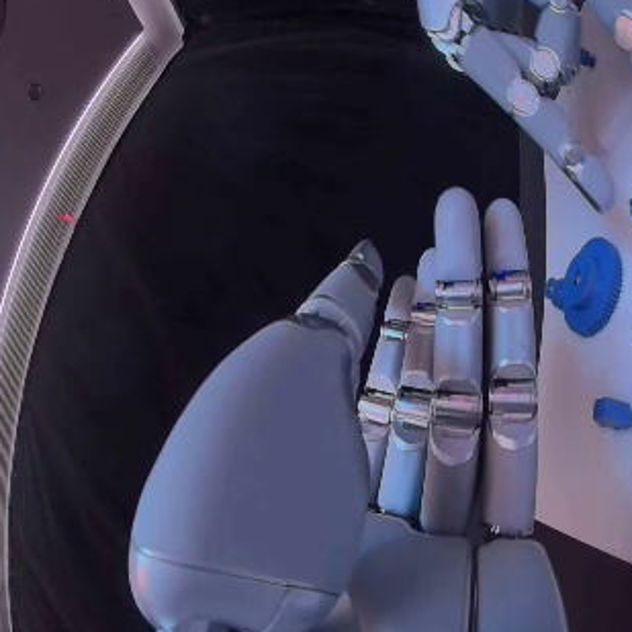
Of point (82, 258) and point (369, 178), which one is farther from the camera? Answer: Point (82, 258)
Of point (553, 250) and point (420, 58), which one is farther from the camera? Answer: Point (420, 58)
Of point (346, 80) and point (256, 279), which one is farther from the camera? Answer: Point (346, 80)
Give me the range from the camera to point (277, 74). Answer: Roughly 0.850 metres
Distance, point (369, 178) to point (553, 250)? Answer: Roughly 0.476 metres
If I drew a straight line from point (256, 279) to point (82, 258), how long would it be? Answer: Roughly 0.797 metres
